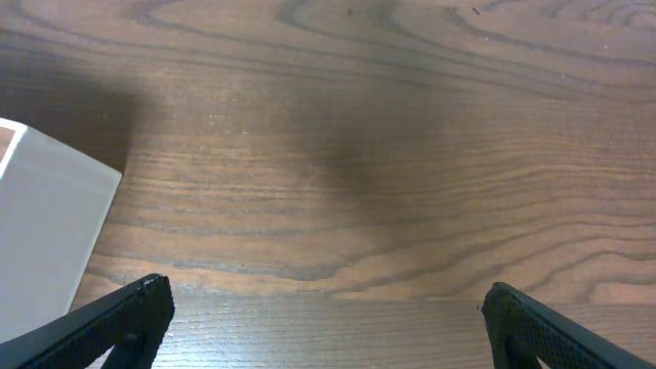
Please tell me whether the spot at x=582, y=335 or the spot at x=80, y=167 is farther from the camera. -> The spot at x=80, y=167
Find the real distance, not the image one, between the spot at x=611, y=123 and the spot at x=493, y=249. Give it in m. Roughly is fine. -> 0.19 m
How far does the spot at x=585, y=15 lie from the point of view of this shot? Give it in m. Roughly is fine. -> 0.36 m
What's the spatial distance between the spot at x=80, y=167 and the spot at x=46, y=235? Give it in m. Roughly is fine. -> 0.05 m
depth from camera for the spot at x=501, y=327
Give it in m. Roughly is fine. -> 0.09 m
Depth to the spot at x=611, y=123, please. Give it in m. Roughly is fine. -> 0.33 m
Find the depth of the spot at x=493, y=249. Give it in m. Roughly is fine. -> 0.29 m
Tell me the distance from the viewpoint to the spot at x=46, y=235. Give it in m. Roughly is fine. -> 0.20 m
